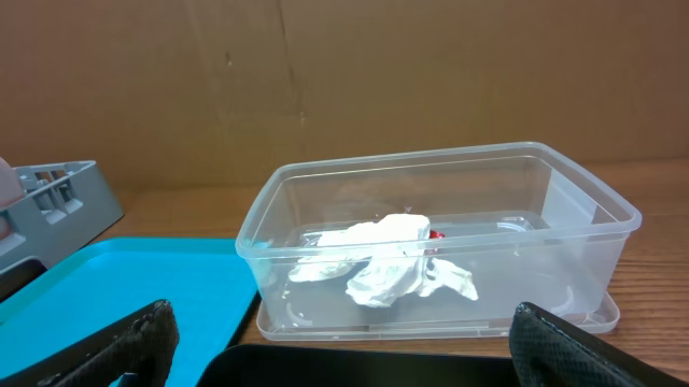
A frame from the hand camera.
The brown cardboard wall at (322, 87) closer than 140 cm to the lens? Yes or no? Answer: Yes
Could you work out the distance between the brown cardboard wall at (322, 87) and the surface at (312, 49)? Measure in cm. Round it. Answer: 6 cm
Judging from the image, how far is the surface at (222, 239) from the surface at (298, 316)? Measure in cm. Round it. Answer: 24 cm
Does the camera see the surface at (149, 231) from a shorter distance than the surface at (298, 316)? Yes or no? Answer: No
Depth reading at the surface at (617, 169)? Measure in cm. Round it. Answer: 54 cm
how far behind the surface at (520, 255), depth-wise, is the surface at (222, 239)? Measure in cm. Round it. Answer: 24 cm
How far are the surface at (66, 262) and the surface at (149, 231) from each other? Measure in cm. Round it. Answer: 11 cm
